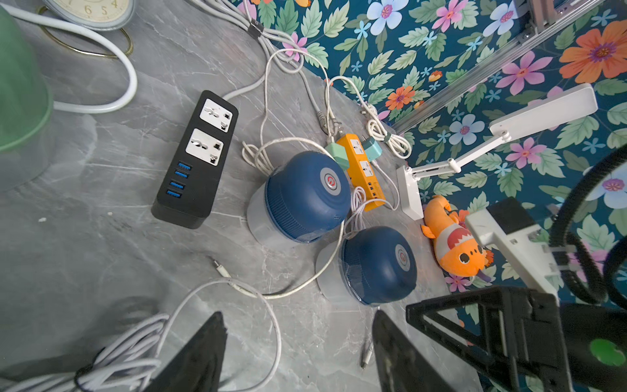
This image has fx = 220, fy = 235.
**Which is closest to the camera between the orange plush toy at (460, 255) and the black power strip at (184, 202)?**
The black power strip

